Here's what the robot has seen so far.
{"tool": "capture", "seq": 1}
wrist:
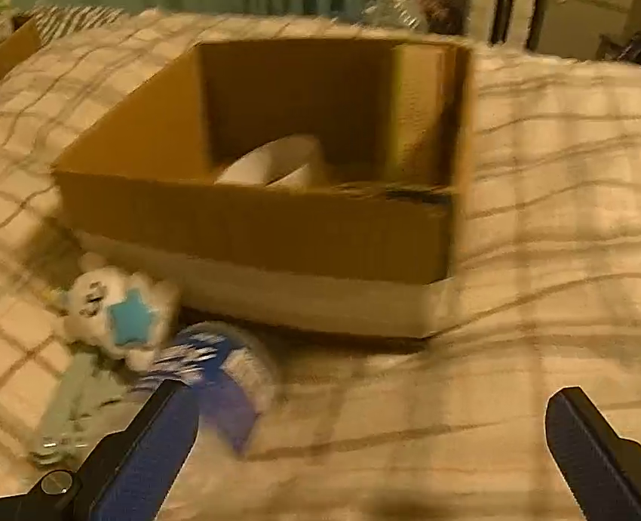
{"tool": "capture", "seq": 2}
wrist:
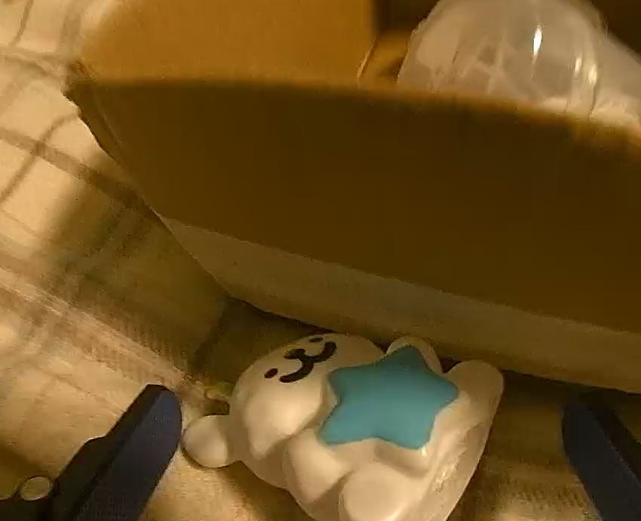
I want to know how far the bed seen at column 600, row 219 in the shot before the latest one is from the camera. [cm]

Looks like 26 cm.

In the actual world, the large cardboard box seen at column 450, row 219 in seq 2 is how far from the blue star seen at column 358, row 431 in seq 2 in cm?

Roughly 5 cm.

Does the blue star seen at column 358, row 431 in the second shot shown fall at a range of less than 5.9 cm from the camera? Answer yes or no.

No.

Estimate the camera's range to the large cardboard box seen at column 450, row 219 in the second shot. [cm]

I'd say 6 cm.

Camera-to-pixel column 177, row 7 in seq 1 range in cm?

Its depth is about 160 cm.

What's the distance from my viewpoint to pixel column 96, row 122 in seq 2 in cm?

Roughly 8 cm from the viewpoint.

